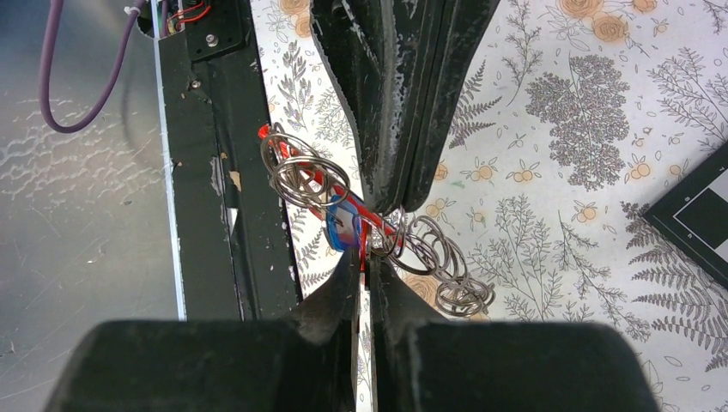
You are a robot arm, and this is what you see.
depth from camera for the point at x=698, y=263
0.280 m.
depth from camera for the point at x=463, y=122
0.359 m.
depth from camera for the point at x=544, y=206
0.329 m.
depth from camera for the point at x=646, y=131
0.324 m.
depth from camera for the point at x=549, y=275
0.317 m.
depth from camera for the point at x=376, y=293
0.097 m.
